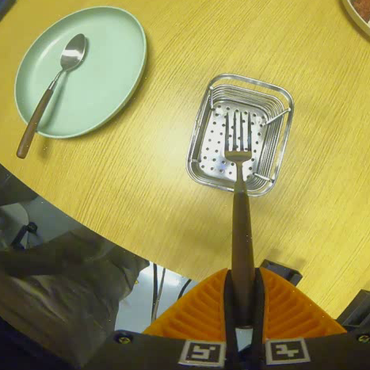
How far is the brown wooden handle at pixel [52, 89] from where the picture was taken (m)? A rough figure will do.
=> That's 0.30 m.
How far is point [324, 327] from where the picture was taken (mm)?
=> Looks like 76 mm.
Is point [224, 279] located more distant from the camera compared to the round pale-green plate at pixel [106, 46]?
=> No.
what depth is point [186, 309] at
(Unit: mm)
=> I'd say 104 mm.
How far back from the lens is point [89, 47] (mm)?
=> Close to 301 mm.
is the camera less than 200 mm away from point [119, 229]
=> No.
